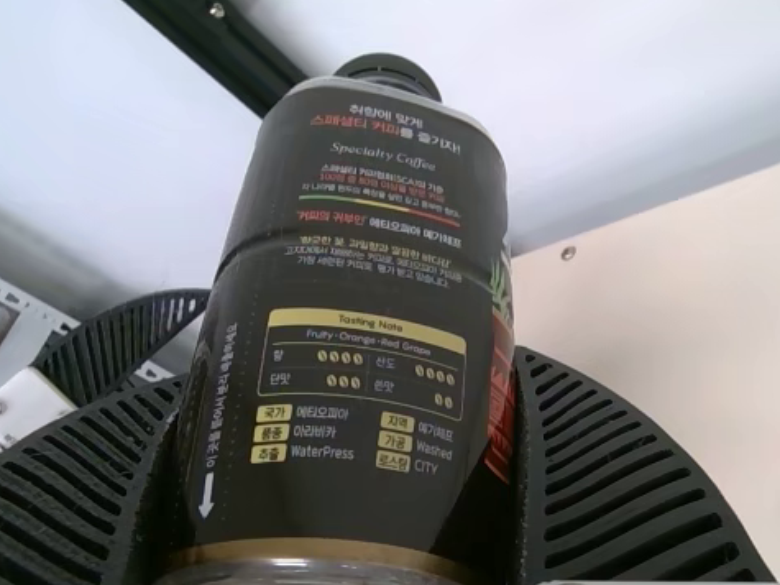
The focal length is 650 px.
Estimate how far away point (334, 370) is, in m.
0.093
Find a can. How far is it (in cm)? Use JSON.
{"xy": [344, 511], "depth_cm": 8.5}
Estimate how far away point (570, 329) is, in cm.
51.7
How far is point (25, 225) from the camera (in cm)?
103.8
